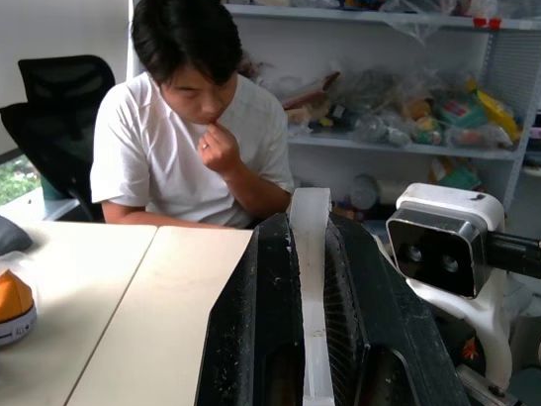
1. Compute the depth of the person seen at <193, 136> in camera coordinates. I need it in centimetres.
approximately 87 cm
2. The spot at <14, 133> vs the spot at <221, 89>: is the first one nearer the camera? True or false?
false
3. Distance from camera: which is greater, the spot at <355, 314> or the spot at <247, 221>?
the spot at <247, 221>
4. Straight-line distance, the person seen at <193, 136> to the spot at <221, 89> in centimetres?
approximately 15 cm
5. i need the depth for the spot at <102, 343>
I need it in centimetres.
approximately 42 cm
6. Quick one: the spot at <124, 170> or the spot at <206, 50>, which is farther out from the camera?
the spot at <124, 170>
